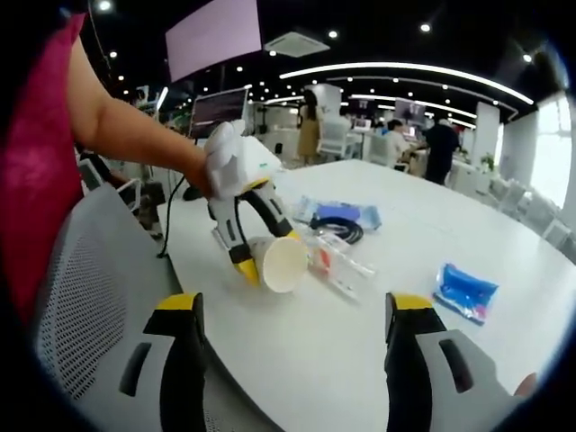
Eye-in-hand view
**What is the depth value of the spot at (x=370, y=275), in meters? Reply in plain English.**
From the lens, the spot at (x=370, y=275) is about 0.244 m away.

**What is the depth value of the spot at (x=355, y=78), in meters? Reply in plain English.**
From the lens, the spot at (x=355, y=78) is about 4.487 m away.

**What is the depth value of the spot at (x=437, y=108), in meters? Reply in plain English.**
From the lens, the spot at (x=437, y=108) is about 3.883 m away.

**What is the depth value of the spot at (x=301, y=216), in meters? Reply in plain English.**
From the lens, the spot at (x=301, y=216) is about 0.463 m away.

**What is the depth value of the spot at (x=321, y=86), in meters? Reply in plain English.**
From the lens, the spot at (x=321, y=86) is about 4.827 m away.

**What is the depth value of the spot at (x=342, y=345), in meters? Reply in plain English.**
From the lens, the spot at (x=342, y=345) is about 0.187 m away.

